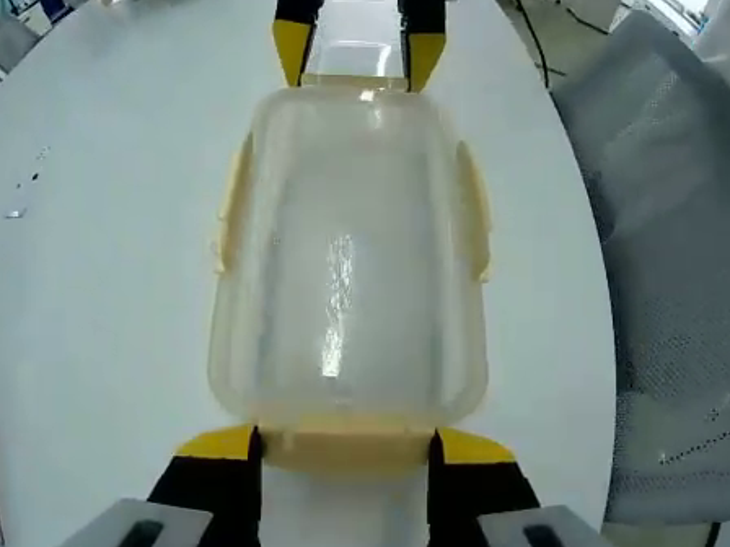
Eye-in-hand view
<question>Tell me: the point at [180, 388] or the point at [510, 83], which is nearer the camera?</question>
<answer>That would be the point at [180, 388].</answer>
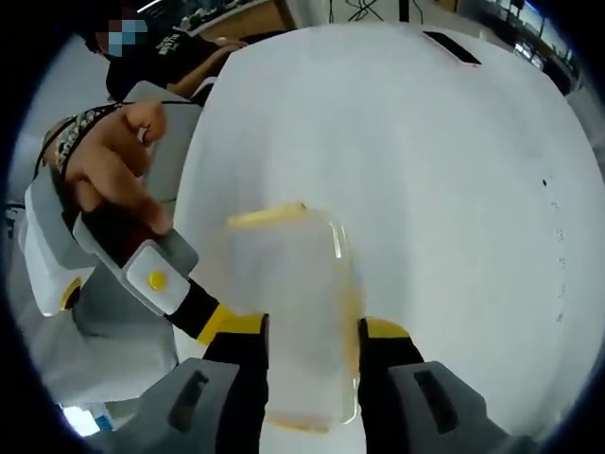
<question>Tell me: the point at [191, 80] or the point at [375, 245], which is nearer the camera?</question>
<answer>That would be the point at [375, 245].</answer>
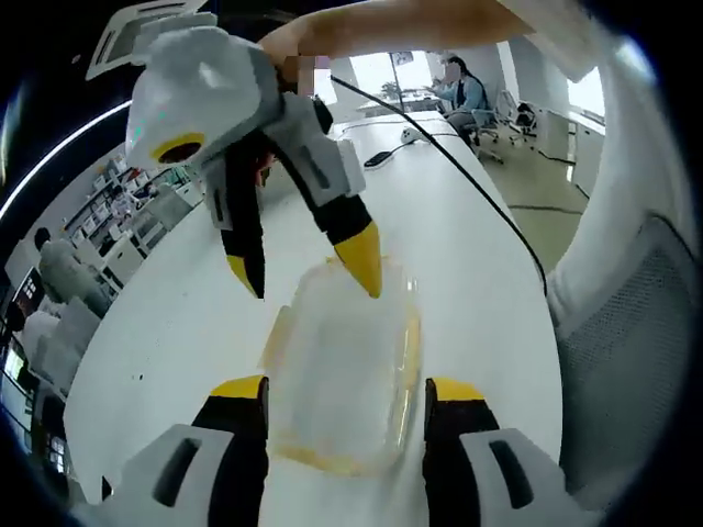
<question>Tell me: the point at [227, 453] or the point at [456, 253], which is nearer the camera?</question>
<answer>That would be the point at [227, 453].</answer>
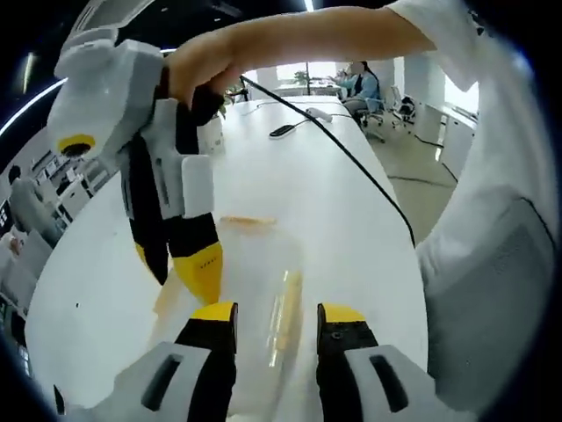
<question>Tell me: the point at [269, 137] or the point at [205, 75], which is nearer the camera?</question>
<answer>That would be the point at [205, 75].</answer>
